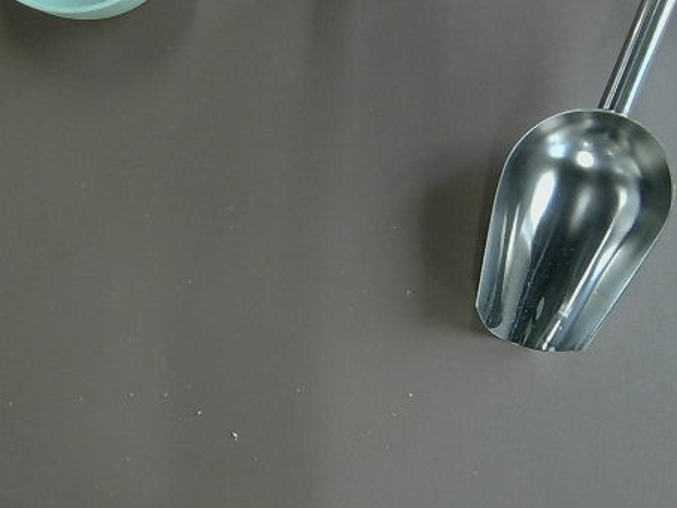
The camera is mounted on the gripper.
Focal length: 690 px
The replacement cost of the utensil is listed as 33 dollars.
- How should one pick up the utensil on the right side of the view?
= Grasp it by its handle.
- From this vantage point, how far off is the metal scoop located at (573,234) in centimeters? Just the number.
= 41.2
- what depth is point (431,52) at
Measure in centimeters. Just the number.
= 44.3
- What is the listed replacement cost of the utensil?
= The listed replacement cost is 33 dollars.
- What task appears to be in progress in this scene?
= The scene suggests that loose material is being scooped or transferred, although no such action is visible at this moment.
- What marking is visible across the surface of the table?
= The surface is dotted with small, pale specks.
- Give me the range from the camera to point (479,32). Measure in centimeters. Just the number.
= 44.2
